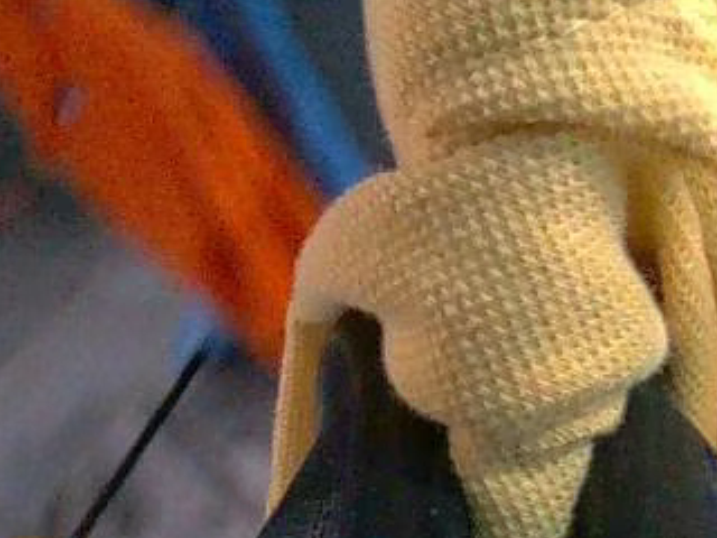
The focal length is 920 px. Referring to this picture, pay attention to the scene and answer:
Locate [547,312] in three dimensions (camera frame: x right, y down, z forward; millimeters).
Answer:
(13, 3, 63)

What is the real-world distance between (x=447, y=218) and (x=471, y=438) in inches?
0.64

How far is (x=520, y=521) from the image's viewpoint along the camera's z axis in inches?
2.50

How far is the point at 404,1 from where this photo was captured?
0.074 meters

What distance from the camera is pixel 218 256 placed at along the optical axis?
745mm

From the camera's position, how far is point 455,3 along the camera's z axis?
0.071m

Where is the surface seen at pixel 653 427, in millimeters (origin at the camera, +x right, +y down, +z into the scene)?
(22, 12, 65)

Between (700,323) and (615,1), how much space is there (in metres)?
0.029

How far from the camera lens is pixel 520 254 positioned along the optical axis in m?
0.065

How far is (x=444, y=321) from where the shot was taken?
0.214ft

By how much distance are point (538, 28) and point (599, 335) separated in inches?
0.94

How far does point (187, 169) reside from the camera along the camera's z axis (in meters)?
0.677

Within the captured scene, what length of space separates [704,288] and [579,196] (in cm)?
1.9

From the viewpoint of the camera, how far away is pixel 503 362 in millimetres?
63

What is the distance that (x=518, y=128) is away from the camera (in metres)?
0.069

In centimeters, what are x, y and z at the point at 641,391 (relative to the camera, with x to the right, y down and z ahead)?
(2.2, 1.0, 6.9)
